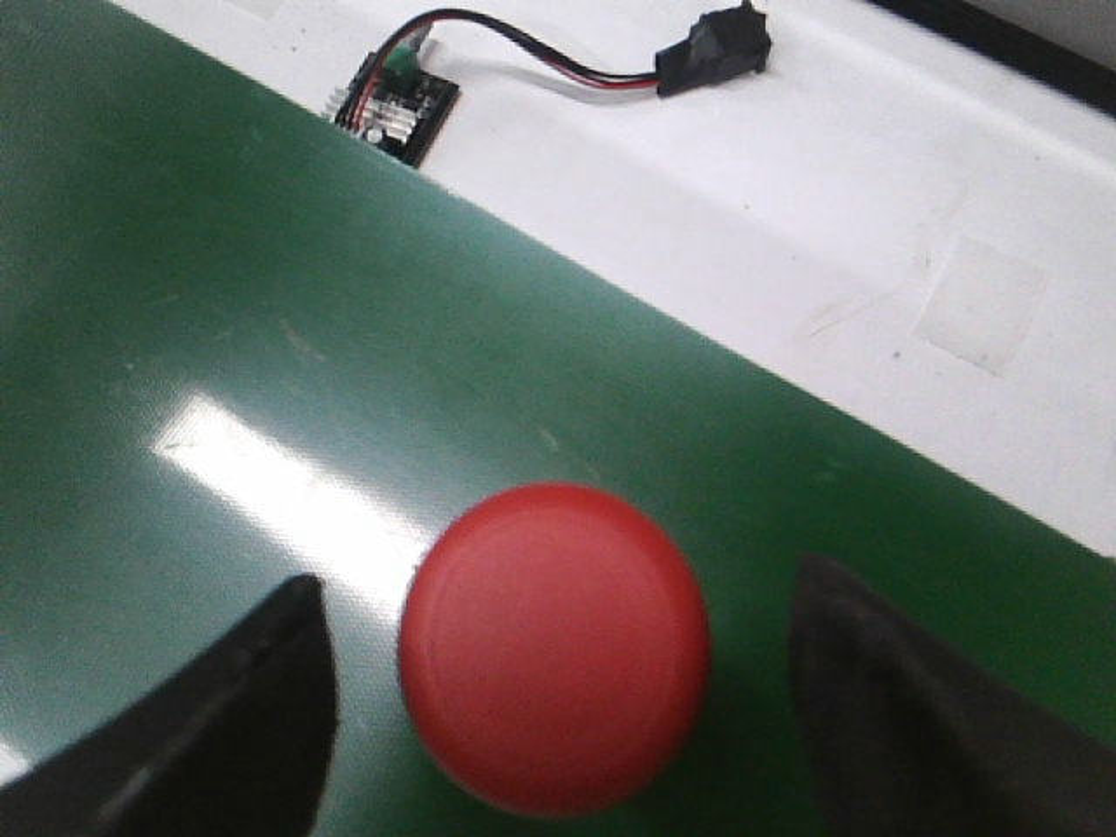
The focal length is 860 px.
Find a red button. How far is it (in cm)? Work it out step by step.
Position in the image: (555, 632)
Edge pixels: (400, 649), (708, 649)
Apparent size = 708 - 400 = 308 px
True size ≈ 4.0 cm
Distance from the camera = focal length * true size / apparent size = 860 * 4.0 / 308 = 11.2 cm
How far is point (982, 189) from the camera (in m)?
0.288
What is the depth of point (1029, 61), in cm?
30.4
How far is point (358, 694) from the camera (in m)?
0.172
